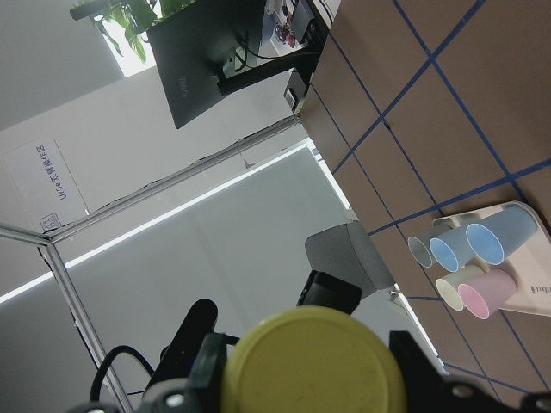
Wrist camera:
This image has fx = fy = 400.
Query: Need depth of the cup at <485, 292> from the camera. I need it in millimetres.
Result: I'd say 751 mm.
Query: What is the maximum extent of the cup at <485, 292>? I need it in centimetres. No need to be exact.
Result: It's 10 cm long.
